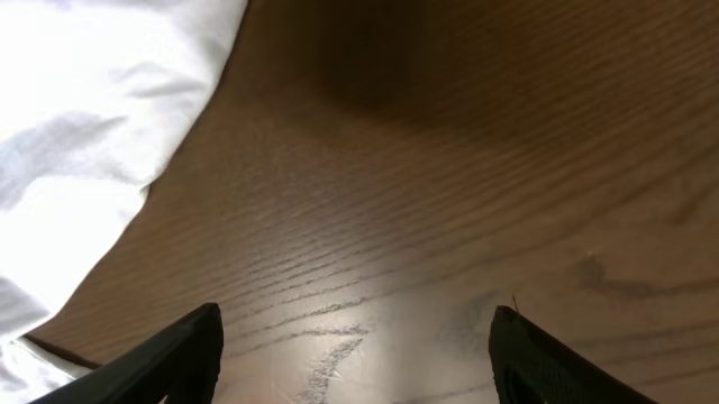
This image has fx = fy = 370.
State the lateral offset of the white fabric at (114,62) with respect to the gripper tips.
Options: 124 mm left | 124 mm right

124 mm left

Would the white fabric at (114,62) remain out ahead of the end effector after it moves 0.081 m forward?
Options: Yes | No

Yes

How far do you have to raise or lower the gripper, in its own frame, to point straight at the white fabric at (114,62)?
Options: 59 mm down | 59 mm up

59 mm up

